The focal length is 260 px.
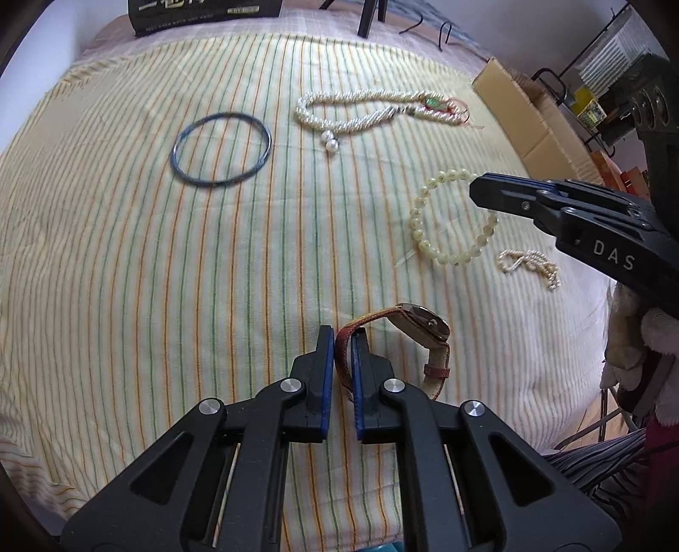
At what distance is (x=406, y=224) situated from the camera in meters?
0.168

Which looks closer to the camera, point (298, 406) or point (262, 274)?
point (298, 406)

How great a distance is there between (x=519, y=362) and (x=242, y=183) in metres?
0.238

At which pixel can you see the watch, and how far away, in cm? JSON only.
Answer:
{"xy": [418, 336], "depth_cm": 13.3}

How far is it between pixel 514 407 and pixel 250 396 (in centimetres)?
18.9

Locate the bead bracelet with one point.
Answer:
(450, 219)

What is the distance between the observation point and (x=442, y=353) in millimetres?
134

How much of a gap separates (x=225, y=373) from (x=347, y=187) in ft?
0.432

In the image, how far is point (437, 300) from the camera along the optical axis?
15.8cm

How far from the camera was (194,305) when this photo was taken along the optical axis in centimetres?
12.0

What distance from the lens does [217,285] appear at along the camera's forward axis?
0.414 feet

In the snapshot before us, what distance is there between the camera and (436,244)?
0.170 m

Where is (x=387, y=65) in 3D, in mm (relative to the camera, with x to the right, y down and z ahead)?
(55, -237, 235)

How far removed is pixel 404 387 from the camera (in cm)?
7.8

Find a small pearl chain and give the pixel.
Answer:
[528, 263]

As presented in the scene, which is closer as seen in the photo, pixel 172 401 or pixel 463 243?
pixel 172 401

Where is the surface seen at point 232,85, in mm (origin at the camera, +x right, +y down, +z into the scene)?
(-93, -156, 170)

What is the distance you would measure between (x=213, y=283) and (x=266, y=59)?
226 mm

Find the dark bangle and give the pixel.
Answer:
(222, 149)

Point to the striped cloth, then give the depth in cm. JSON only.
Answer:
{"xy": [127, 255], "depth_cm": 11.4}

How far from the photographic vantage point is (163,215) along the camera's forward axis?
0.415 ft

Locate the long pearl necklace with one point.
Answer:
(374, 111)

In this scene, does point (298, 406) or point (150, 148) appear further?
point (150, 148)
